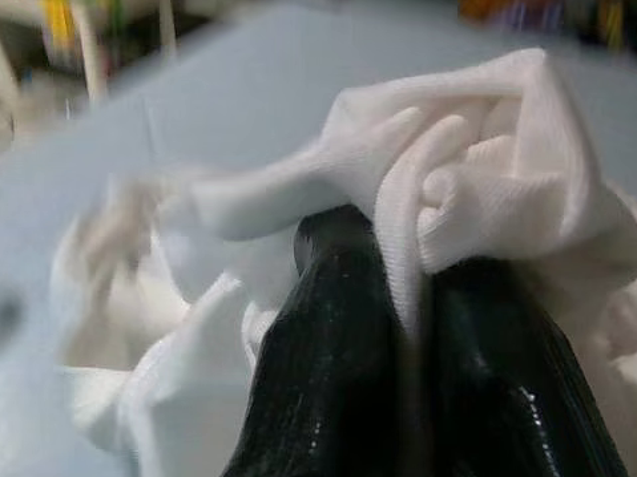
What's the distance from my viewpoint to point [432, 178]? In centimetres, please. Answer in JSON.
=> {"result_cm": 7}
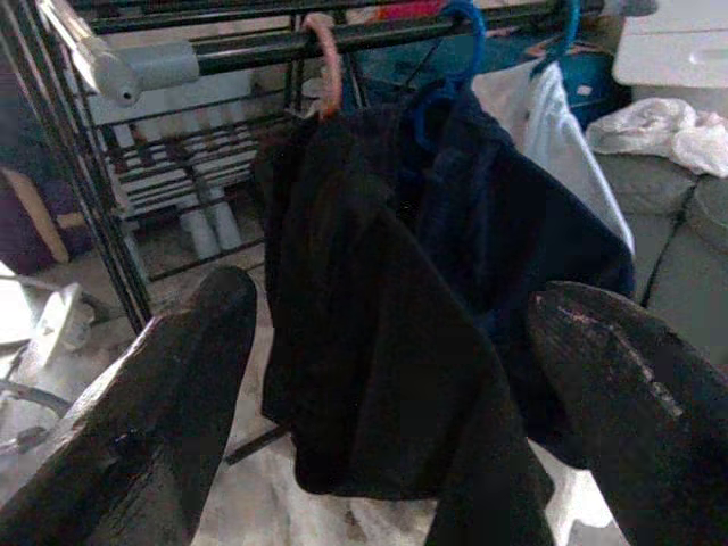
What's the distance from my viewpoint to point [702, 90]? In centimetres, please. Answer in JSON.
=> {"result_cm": 79}
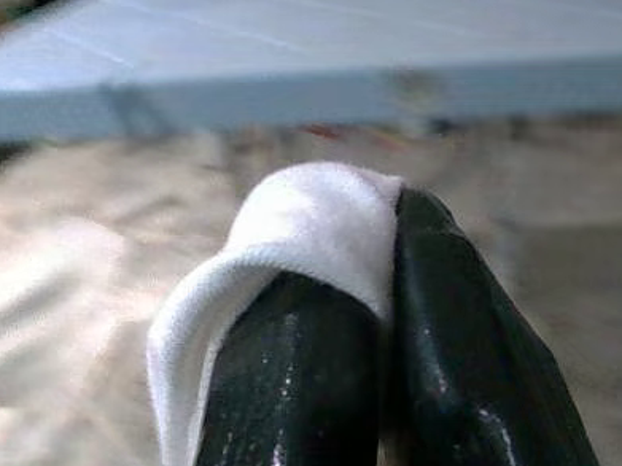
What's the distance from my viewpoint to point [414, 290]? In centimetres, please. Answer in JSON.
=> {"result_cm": 7}
